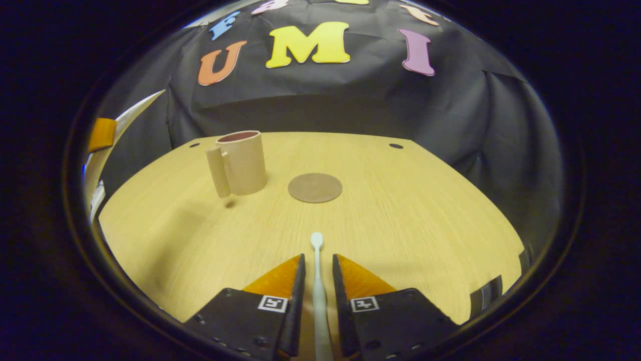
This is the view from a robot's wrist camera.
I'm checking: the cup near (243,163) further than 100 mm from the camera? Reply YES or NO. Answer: YES.
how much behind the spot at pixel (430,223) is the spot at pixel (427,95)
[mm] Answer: 274 mm, approximately.
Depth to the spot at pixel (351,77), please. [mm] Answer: About 526 mm.
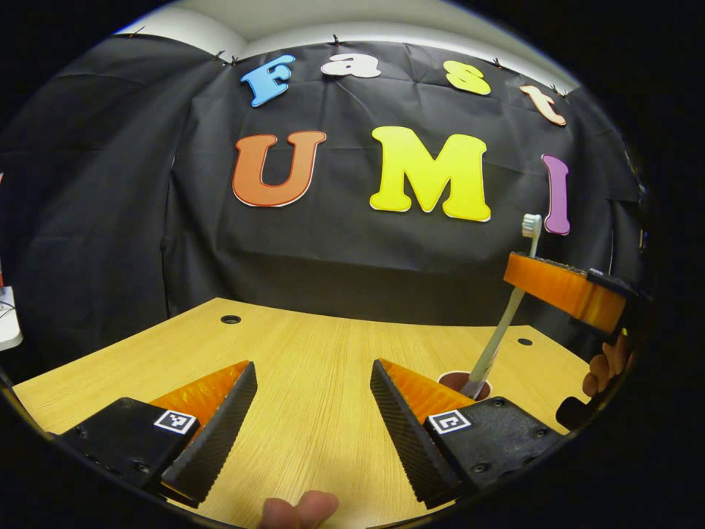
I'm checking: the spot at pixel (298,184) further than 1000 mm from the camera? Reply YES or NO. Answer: NO.
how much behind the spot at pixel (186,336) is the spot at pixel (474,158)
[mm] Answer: 206 mm, approximately.
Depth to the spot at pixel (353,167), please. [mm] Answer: About 593 mm.
